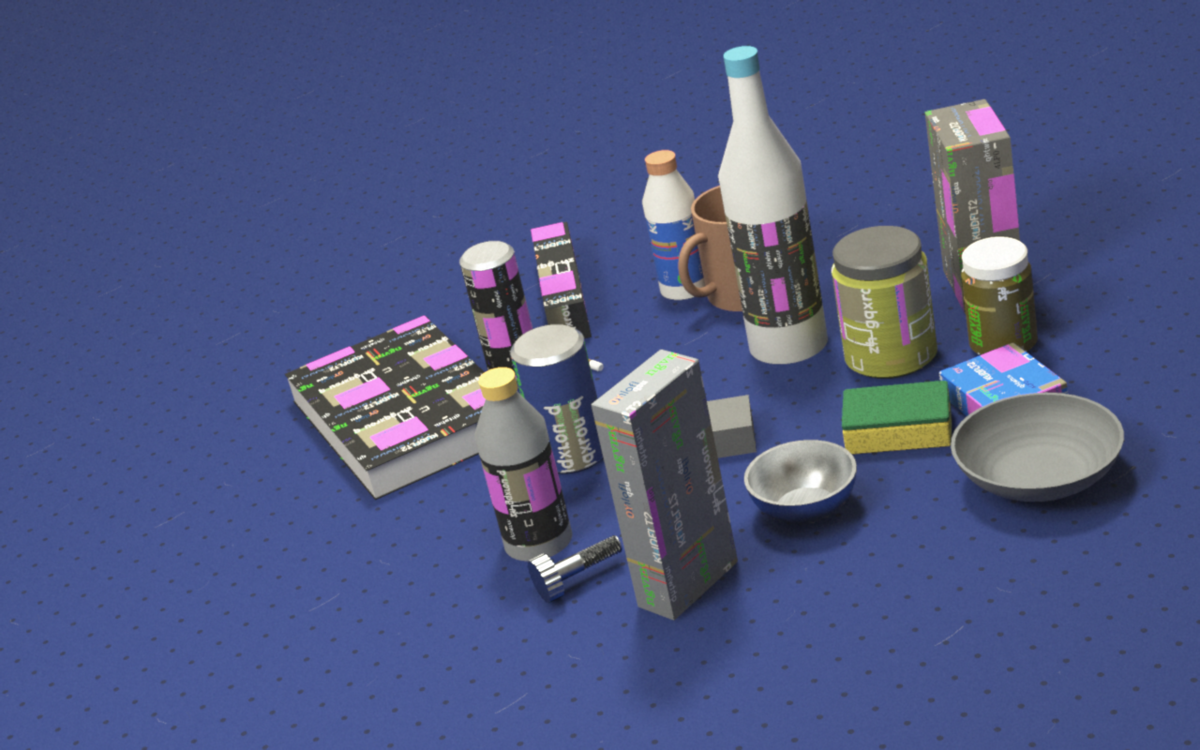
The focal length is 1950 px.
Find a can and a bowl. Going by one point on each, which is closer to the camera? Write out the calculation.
Can: pixel (496, 300), depth ≈ 186.3 cm
Bowl: pixel (1038, 445), depth ≈ 164.9 cm
Depths: 164.9 < 186.3
Answer: bowl
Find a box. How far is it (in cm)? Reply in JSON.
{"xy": [666, 482], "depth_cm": 150.2}
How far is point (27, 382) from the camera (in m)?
2.114
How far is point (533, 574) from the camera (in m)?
1.600
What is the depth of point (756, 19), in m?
2.606
